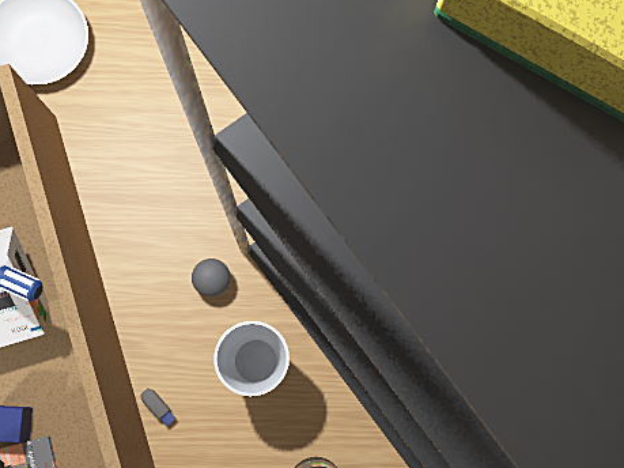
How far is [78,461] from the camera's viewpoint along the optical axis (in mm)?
968

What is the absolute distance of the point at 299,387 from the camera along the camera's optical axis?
988mm

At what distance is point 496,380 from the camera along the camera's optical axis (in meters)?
0.318

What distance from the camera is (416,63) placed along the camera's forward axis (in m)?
0.338

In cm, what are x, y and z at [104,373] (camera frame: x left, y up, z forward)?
(19.8, -13.3, 85.8)

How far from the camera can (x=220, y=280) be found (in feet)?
3.174

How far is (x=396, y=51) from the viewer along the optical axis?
33.8 centimetres

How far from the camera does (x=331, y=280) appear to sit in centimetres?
55.0

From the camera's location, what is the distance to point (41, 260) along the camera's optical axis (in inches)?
39.49

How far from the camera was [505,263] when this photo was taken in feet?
1.068
